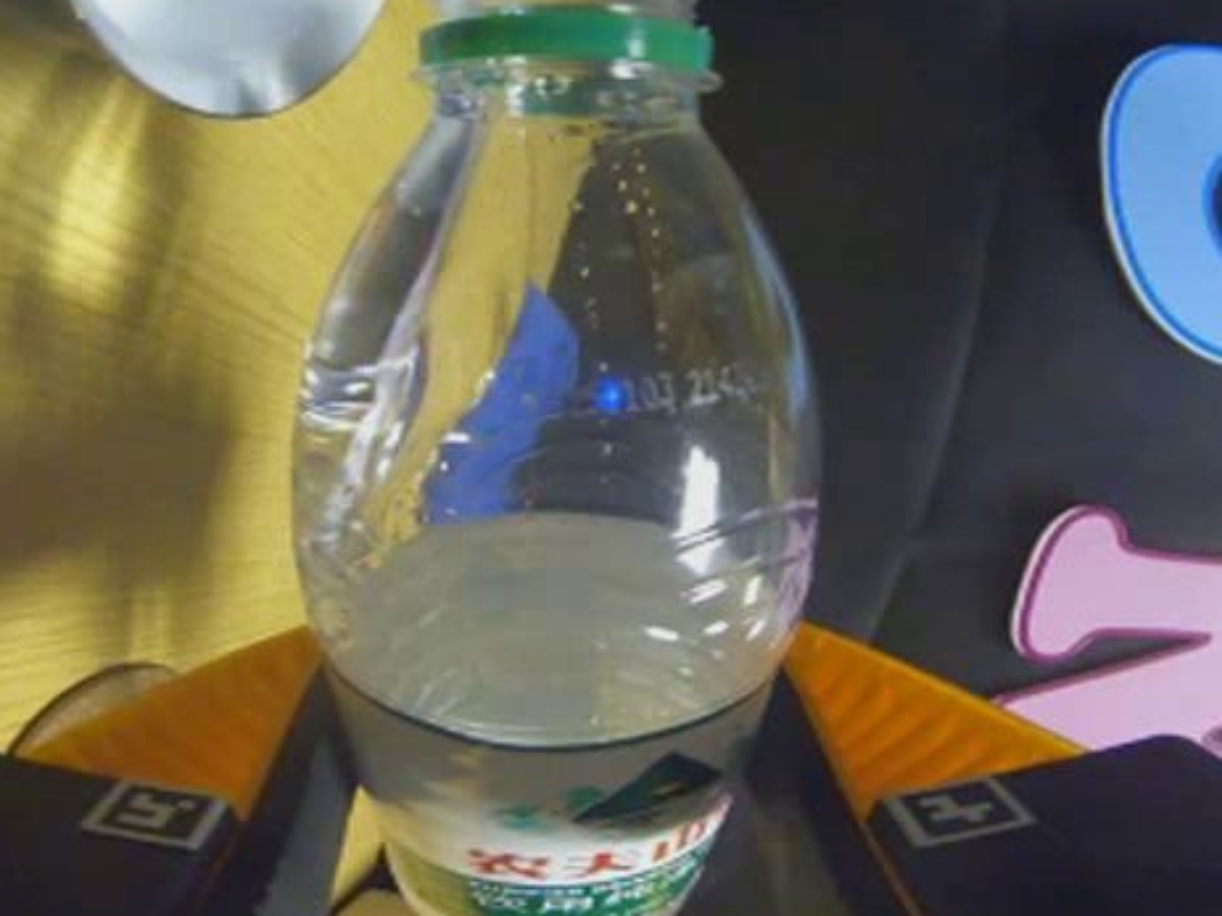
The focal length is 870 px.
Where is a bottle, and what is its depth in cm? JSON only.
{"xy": [552, 481], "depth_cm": 9.1}
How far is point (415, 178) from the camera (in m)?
0.097
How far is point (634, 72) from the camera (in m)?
0.092
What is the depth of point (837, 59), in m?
0.577
